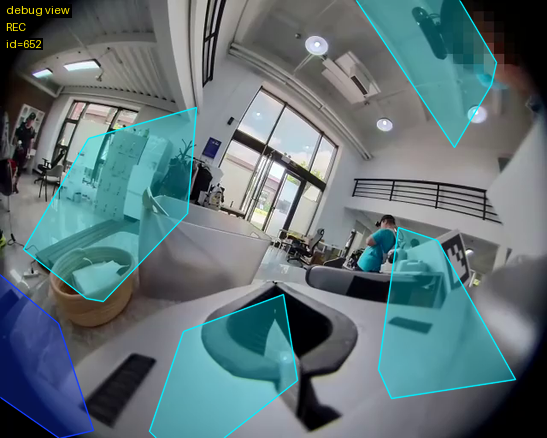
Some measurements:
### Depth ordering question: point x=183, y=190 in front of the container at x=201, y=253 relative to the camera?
no

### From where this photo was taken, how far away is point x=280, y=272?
2.5 ft

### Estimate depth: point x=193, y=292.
1.0 ft

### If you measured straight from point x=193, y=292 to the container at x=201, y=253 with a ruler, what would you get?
0.5 ft

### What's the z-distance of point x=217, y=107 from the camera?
8.1 ft

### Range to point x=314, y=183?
14.3 ft

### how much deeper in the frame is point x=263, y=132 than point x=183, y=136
3.2 ft

